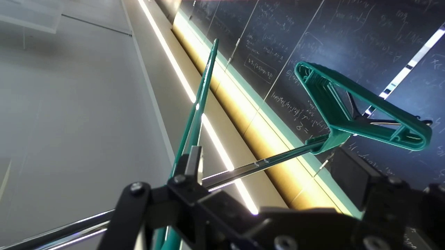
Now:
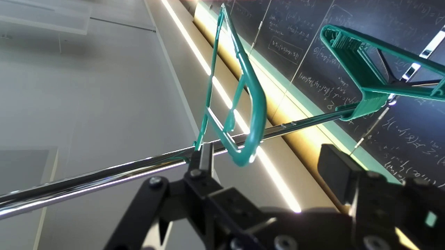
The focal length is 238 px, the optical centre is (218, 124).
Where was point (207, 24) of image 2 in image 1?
[185, 33]
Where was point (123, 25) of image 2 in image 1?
[98, 26]
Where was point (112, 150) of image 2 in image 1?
[74, 160]
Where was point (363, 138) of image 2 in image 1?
[327, 160]
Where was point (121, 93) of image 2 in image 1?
[90, 99]
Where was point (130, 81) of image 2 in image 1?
[100, 86]
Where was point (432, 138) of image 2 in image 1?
[387, 164]
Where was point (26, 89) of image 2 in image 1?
out of view
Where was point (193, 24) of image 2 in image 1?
[172, 32]
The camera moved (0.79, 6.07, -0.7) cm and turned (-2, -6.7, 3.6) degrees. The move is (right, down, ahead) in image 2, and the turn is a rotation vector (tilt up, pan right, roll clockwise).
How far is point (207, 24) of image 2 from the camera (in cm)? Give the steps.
Same point in image 1: (185, 33)
Lens distortion: small
Without the rotation = (185, 33) rotated by (2, 6.7, -3.6) degrees = (207, 26)
Shift in y = 26 - 24 = 2 px, too small to triangulate
Estimated depth ≈ 517.3 cm
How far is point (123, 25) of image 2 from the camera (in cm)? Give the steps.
Same point in image 1: (98, 26)
Lens distortion: small
Without the rotation = (98, 26) rotated by (2, 6.7, -3.6) degrees = (124, 28)
Shift in y = 28 - 25 = 3 px, too small to triangulate
Estimated depth ≈ 446.8 cm
